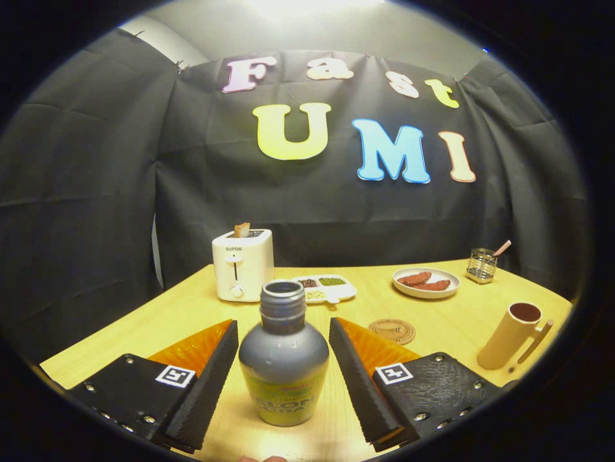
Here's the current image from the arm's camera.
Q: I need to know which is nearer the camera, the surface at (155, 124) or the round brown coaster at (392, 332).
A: the round brown coaster at (392, 332)
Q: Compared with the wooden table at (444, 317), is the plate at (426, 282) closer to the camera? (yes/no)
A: no
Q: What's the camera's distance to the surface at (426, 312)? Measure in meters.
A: 0.355 m
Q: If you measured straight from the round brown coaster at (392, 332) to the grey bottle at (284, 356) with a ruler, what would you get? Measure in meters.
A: 0.288 m
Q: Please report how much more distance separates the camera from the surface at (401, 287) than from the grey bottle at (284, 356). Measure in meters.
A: 0.366 m
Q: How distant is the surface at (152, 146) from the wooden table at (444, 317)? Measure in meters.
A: 1.161 m
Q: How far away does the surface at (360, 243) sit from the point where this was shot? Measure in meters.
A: 0.772 m
